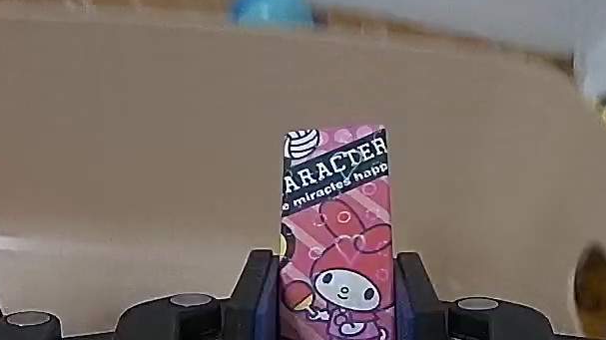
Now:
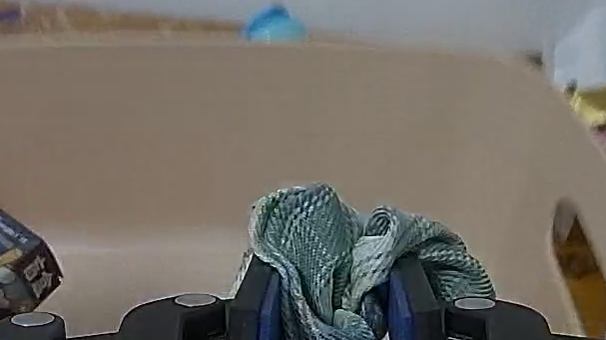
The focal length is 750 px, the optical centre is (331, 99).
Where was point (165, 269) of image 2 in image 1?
[130, 274]
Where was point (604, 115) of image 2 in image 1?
out of view
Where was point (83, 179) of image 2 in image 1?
[43, 169]
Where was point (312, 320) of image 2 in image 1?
moved
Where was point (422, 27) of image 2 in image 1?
[436, 7]
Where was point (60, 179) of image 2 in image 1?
[17, 167]
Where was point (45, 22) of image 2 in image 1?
out of view
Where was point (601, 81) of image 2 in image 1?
out of view
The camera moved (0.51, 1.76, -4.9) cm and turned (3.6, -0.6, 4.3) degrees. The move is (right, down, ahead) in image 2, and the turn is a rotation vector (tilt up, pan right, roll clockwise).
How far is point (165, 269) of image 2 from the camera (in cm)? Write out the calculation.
In image 1: (130, 274)
Lens distortion: too large to triangulate
Depth: about 34.6 cm
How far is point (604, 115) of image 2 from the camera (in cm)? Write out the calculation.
In image 1: out of view, so can't triangulate
Depth: about 37.7 cm
